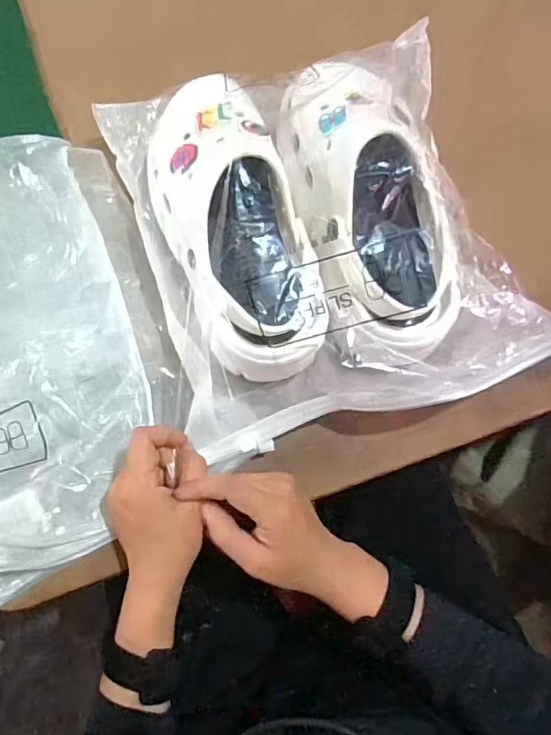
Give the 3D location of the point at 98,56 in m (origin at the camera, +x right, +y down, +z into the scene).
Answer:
(-0.185, -0.321, 0.511)

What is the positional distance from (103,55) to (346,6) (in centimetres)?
26.1

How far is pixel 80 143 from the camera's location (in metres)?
0.484

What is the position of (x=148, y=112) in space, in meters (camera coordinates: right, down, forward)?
(-0.113, -0.224, 0.438)

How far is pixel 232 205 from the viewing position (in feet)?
1.170

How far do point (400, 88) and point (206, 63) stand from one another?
0.202 meters

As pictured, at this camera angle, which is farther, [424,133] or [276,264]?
[424,133]

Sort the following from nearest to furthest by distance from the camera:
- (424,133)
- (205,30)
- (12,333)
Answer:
(12,333), (424,133), (205,30)

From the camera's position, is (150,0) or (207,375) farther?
(150,0)

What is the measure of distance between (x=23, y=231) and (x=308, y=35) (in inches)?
14.19

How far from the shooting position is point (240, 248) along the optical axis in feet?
1.180

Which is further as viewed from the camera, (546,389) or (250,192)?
(546,389)

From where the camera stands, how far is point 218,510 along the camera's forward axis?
35.0 centimetres

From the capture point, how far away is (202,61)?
52.2 centimetres

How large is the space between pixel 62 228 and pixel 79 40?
240mm

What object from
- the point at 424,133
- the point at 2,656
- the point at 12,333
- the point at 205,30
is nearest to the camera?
the point at 12,333

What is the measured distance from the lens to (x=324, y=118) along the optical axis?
1.295 feet

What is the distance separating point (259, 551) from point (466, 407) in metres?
0.215

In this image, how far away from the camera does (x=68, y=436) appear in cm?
38.9

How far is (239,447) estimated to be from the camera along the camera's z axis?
1.286 feet

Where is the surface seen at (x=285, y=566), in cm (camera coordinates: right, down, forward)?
(0.5, 13.8, 35.3)

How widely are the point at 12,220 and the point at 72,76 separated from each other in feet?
0.618

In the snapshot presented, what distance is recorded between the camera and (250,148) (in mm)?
378
